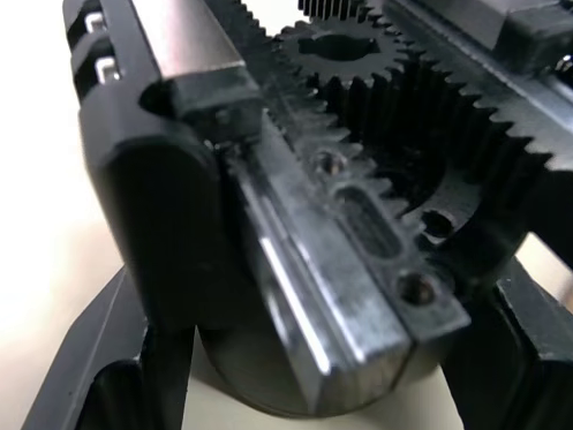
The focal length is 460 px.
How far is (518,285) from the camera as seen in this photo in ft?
0.226

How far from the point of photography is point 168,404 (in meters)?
0.067

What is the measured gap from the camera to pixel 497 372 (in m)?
0.066

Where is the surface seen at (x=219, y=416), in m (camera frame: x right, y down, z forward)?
(-0.013, 0.038, 0.087)

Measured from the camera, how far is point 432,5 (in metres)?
0.064

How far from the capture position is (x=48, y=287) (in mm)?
100

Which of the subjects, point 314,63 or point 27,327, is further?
point 27,327

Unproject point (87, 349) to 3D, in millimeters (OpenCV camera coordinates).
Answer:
(-27, 18, 60)

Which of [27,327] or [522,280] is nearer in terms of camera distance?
[522,280]

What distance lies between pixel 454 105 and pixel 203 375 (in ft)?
0.225

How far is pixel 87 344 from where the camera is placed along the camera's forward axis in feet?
0.202

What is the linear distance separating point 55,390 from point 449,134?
5.9 centimetres

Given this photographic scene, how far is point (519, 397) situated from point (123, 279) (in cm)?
6.0

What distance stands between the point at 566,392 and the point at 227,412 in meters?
0.057

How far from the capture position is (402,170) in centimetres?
6.3

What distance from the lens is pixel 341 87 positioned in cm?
5.7

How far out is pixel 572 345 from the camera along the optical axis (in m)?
0.061

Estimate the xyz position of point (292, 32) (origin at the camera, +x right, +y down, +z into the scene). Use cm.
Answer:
(0.1, -2.6, 6.4)

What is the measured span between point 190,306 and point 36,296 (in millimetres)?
60
